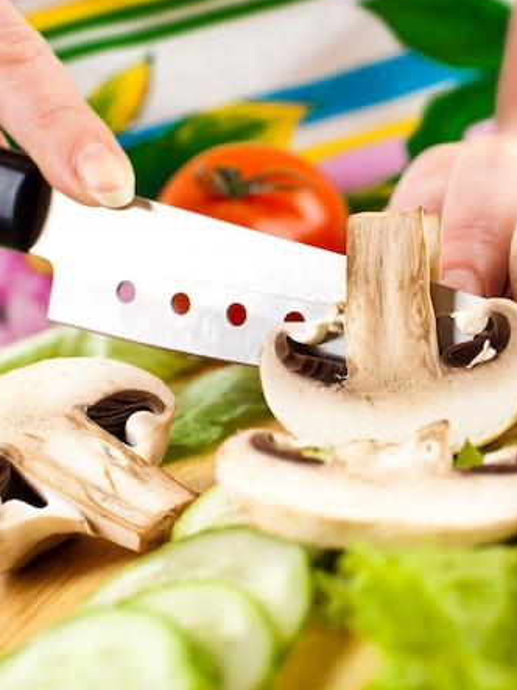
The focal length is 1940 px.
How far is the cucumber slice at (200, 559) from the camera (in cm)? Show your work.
Edges: (105, 583), (305, 622)
Actual size ≈ 3.2 cm
Size in pixels = √((305 - 105)² + (622 - 583)²) = 204 px
Distance from the camera = focal length · actual size / size in pixels = 1940 · 3.2 / 204 = 30.4 cm
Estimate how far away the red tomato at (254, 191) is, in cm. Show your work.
Edges: (163, 188), (346, 241)
Actual size ≈ 5.0 cm
Size in pixels = √((346 - 163)² + (241 - 188)²) = 191 px
Distance from the camera = focal length · actual size / size in pixels = 1940 · 5.0 / 191 = 50.8 cm
